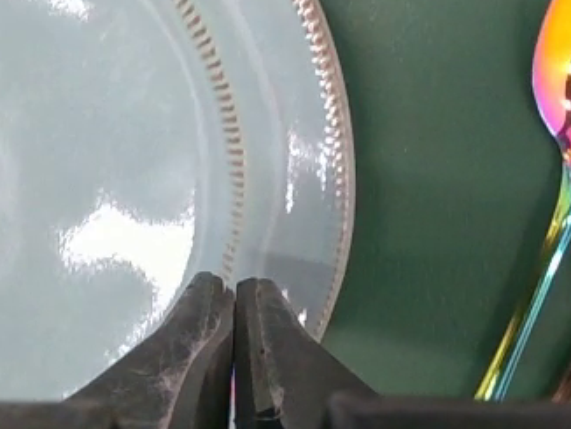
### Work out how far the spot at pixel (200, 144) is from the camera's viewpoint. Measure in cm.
Approximately 17.3 cm.

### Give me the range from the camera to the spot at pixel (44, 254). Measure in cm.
18.9 cm, roughly.

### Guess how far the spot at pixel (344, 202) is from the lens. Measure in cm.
16.5 cm from the camera.

